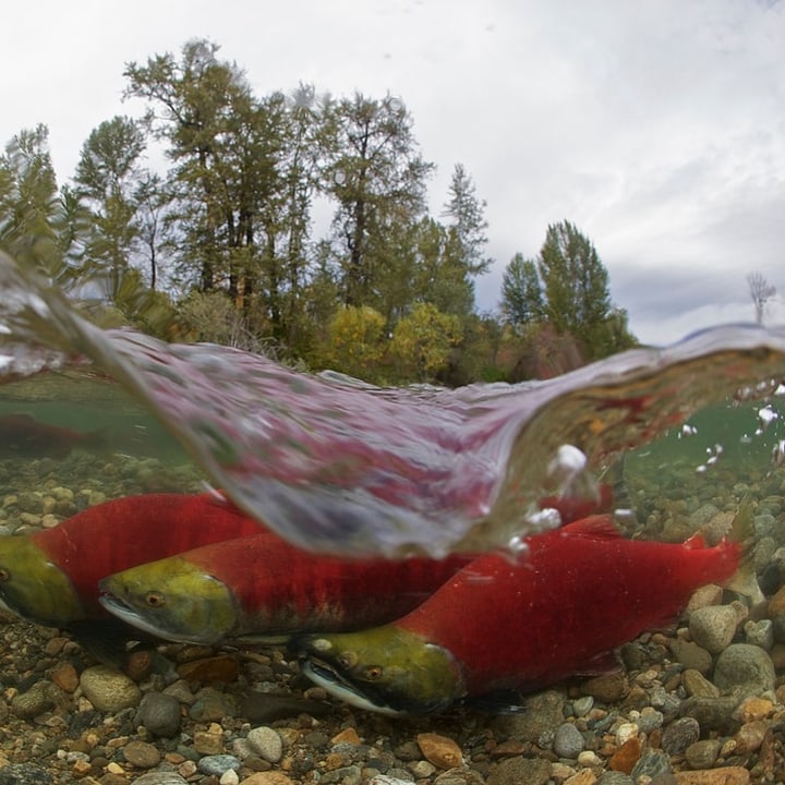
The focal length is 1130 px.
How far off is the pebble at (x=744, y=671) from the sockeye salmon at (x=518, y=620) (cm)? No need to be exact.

33 cm.

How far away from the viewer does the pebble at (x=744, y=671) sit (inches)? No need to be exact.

55 in.

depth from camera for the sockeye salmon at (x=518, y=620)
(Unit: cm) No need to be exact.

129 cm.

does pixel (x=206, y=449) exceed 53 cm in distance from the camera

Yes.

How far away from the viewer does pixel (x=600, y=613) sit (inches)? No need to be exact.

53 in.

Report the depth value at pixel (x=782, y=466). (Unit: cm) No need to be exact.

168 cm.

